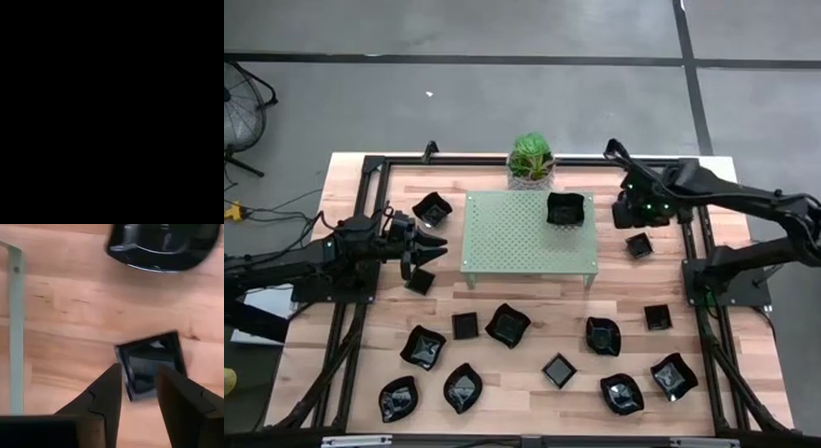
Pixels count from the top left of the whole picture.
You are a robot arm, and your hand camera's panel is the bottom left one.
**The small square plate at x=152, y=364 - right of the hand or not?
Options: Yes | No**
Yes

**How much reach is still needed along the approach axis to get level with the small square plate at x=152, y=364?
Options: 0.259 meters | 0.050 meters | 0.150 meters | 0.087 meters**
0.087 meters

